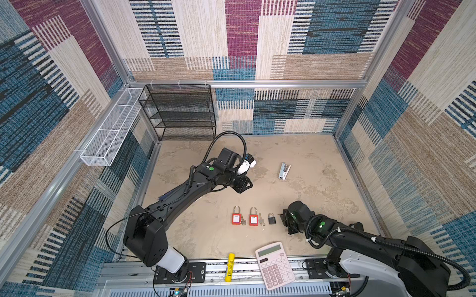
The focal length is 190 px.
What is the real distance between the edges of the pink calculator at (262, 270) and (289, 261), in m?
0.112
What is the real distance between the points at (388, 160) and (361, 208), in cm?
26.0
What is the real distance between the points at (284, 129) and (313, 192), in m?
0.469
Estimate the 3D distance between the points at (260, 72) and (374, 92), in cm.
57.7
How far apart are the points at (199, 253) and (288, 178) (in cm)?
57.7
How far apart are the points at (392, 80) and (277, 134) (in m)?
0.646
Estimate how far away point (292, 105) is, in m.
1.122
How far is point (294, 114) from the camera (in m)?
1.179
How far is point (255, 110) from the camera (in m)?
1.140
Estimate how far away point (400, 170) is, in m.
0.785
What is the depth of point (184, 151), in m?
1.163
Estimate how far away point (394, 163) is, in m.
0.822
